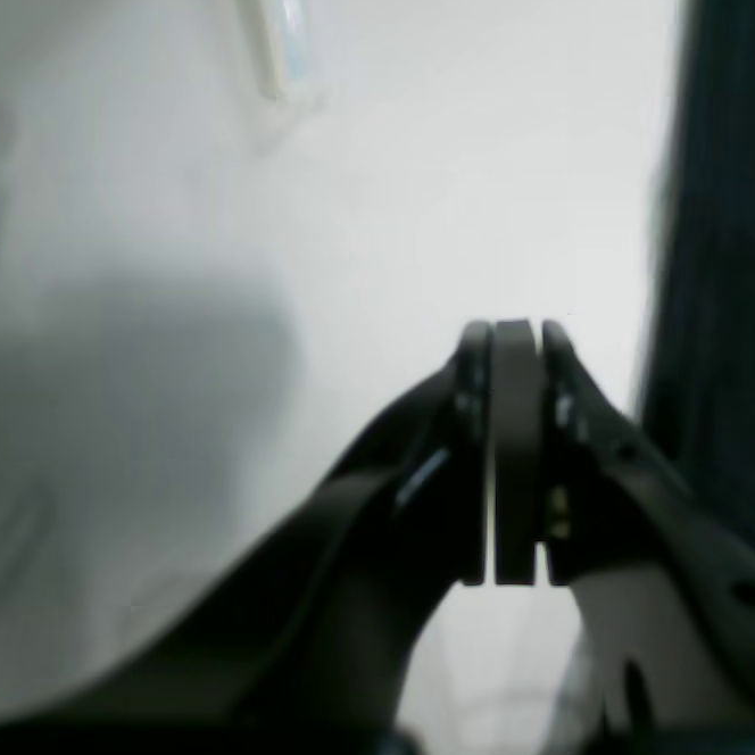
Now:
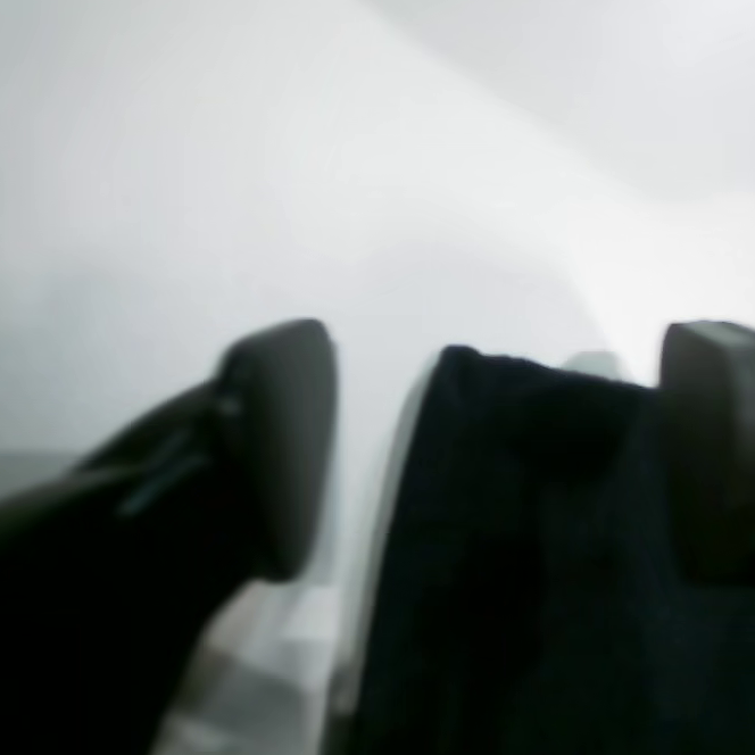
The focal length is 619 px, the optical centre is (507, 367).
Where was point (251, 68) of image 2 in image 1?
out of view
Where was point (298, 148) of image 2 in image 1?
out of view
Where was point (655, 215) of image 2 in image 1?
out of view
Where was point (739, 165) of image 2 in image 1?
out of view
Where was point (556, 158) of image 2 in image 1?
out of view
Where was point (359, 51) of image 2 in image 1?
out of view
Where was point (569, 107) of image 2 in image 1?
out of view
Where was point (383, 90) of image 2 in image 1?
out of view
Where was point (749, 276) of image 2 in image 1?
out of view
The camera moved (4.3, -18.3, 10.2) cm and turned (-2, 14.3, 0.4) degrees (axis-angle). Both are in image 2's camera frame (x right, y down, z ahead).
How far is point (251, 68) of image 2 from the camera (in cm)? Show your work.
Same point in image 1: out of view, so can't triangulate
Depth by eye ≈ 13.2 cm
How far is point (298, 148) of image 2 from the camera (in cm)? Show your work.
Same point in image 1: out of view, so can't triangulate
Depth by eye ≈ 13.2 cm
